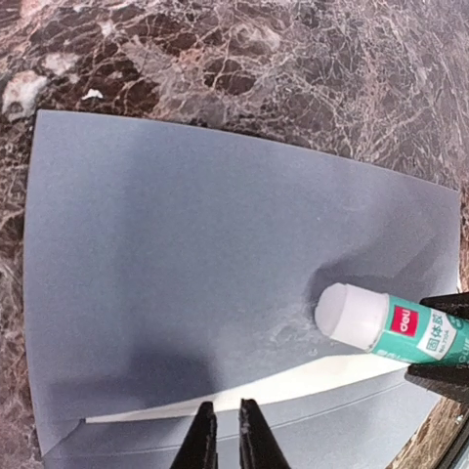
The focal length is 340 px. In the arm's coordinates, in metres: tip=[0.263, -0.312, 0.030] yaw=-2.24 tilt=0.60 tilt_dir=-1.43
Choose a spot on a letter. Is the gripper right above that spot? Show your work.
Letter: pixel (239, 386)
Where the gripper would land: (209, 393)
Gap right in the image ≈ 0.011 m
Gap up in the image ≈ 0.000 m
Image right, in the arm's axes = (cos(yaw), sin(yaw)) = (cos(-2.24), sin(-2.24)) = (-0.620, -0.784)
Image up, in the arm's axes = (-sin(yaw), cos(yaw)) = (0.784, -0.620)
Move = gap right · image right + gap up · image up = 0.011 · (-0.620, -0.784) + 0.000 · (0.784, -0.620) = (-0.007, -0.009) m
Target = tip + move = (0.263, -0.312) + (-0.007, -0.009) = (0.256, -0.321) m
Distance to move = √((-0.007)² + (-0.009)²) = 0.011 m
Lined up (within 0.02 m)? 0.011 < 0.02, so yes
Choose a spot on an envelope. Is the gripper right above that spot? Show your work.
Envelope: pixel (191, 254)
Where the gripper would land: (209, 393)
Gap right in the image ≈ -0.005 m
Gap up in the image ≈ 0.048 m
Image right, in the arm's axes = (cos(yaw), sin(yaw)) = (cos(-2.24), sin(-2.24)) = (-0.620, -0.784)
Image up, in the arm's axes = (-sin(yaw), cos(yaw)) = (0.784, -0.620)
Move = gap right · image right + gap up · image up = -0.005 · (-0.620, -0.784) + 0.048 · (0.784, -0.620) = (0.041, -0.026) m
Target = tip + move = (0.263, -0.312) + (0.041, -0.026) = (0.304, -0.338) m
Distance to move = √(0.041² + (-0.026)²) = 0.049 m
Lined up (within 0.02 m)? 0.049 ≥ 0.02, so no
